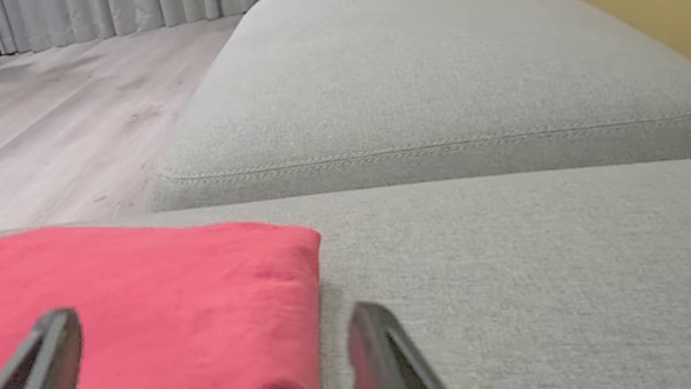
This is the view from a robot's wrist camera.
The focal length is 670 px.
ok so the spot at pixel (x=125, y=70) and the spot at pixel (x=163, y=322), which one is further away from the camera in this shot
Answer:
The spot at pixel (x=125, y=70)
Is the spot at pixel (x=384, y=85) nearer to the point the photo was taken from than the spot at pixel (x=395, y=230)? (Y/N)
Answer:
N
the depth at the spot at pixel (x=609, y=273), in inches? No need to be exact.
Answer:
About 12 in
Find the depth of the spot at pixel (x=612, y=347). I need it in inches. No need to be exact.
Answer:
About 10 in
